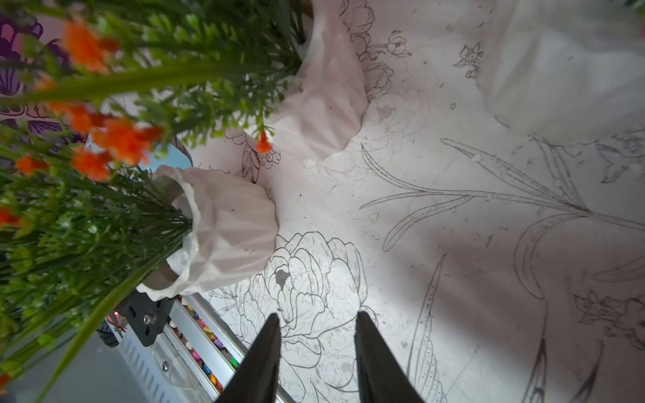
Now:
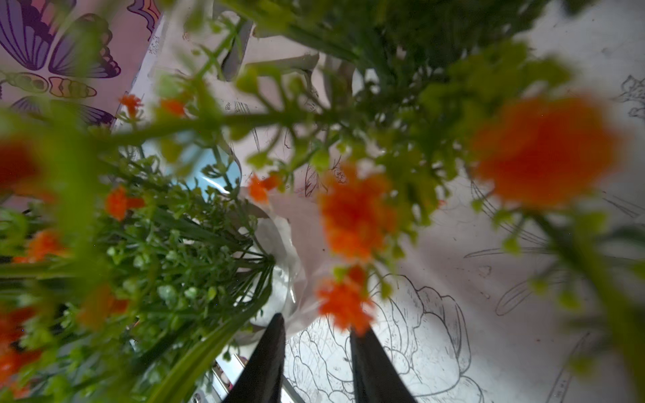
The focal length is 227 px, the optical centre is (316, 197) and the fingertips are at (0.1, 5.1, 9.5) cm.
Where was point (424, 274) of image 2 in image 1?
[332, 227]
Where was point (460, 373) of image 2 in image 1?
[360, 304]
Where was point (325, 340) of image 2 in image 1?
[263, 297]
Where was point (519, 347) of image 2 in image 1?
[400, 274]
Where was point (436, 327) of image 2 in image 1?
[342, 270]
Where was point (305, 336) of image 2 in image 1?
[248, 295]
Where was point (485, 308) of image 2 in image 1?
[375, 247]
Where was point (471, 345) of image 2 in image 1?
[367, 279]
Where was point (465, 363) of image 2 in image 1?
[363, 294]
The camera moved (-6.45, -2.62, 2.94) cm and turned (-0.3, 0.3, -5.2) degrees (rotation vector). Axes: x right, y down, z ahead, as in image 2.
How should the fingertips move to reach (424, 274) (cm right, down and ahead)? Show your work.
Match in image 1: (332, 227)
Lens distortion: small
With the camera's turn undone = (332, 227) rotated by (0.3, -0.3, 5.2) degrees = (328, 227)
Shift in x = 328 − 424 = -96 px
Pixels from centre = 328 − 316 = 12 px
Depth = (focal length × move right − pixels from centre × move ahead) ÷ shift = (227 × (-6.45) − 12 × 2.94) ÷ (-96) = (-1464.15 − 35.28) ÷ (-96) = -1499.43 ÷ (-96) = 15.6 cm
Right of the camera ≈ 7.4 cm
Down from the camera ≈ 4.9 cm
From the fingertips = (right, down, depth) − fingertips = (7.4, 4.9, 15.6) − (0.1, 5.1, 9.5) = (7.3, -0.2, 6.1) cm
Is that point where the fingertips would close? no
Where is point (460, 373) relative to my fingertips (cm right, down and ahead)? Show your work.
Match in image 1: (360, 304)
Lens distortion: small
With the camera's turn undone = (360, 304) rotated by (0.3, -0.3, 5.2) degrees = (349, 306)
Shift in x = 349 − 460 = -111 px
Pixels from centre = 349 − 316 = 33 px
Depth = (focal length × move right − pixels from centre × move ahead) ÷ shift = (227 × (-6.45) − 33 × 2.94) ÷ (-111) = (-1464.15 − 97.02) ÷ (-111) = -1561.17 ÷ (-111) = 14.1 cm
Right of the camera ≈ 9.0 cm
Down from the camera ≈ 10.2 cm
From the fingertips = (right, down, depth) − fingertips = (9.0, 10.2, 14.1) − (0.1, 5.1, 9.5) = (8.9, 5.1, 4.6) cm
Is that point where the fingertips would close? no
